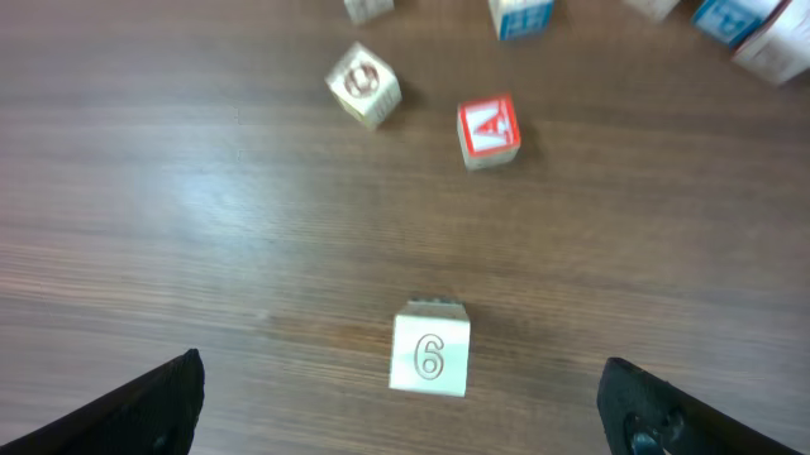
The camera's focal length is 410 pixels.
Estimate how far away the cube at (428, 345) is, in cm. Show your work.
Physical size: about 3.0 cm
Edges: (392, 343), (468, 349)
Size in pixels = sqrt((468 - 392)^2 + (349 - 343)^2) = 76 px
Distance = focal length * physical size / size in pixels = 410 * 3.0 / 76 = 16.2 cm
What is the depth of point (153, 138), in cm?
29.1
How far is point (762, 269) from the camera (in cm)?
23.5
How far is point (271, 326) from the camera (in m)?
0.267
